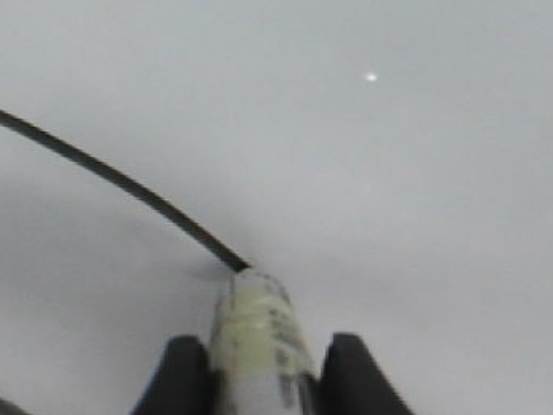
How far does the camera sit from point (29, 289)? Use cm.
18.9
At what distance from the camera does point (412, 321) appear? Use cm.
17.3
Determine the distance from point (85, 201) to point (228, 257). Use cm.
3.5
